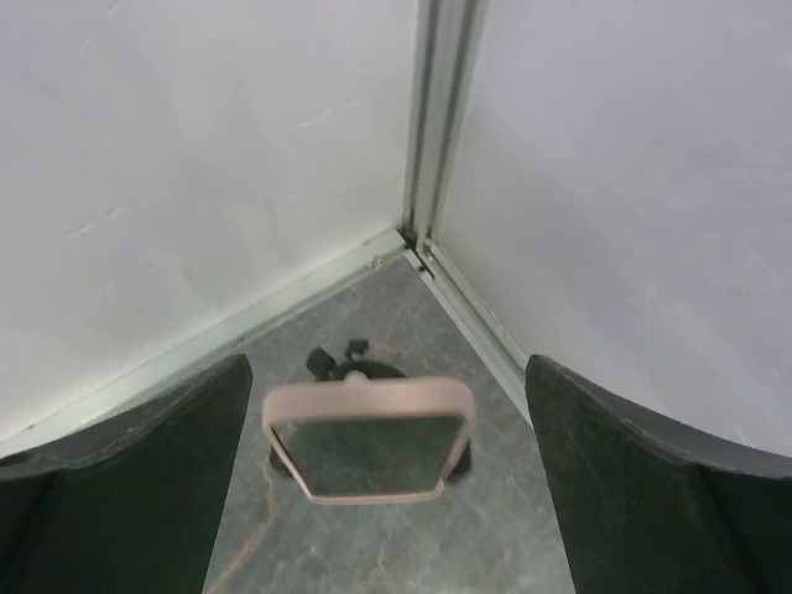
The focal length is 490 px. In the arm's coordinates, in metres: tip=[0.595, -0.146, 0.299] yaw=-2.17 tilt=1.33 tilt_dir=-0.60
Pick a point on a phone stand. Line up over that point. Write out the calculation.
Phone stand: at (369, 399)
Spot straight below the gripper: (386, 384)
Gap right in the image ≈ -0.006 m
Gap up in the image ≈ -0.005 m
Image right, in the arm's axes = (cos(yaw), sin(yaw)) = (cos(-2.17), sin(-2.17)) = (-0.564, -0.826)
Image up, in the arm's axes = (-sin(yaw), cos(yaw)) = (0.826, -0.564)
Move = gap right × image right + gap up × image up = -0.006 × (-0.564, -0.826) + (-0.005) × (0.826, -0.564) = (-0.001, 0.008) m
New position = tip + move = (0.595, -0.146) + (-0.001, 0.008) = (0.594, -0.138) m
Distance to move = √((-0.001)² + 0.008²) = 0.008 m
Lined up before moving (within 0.02 m)? 0.008 < 0.02, so yes
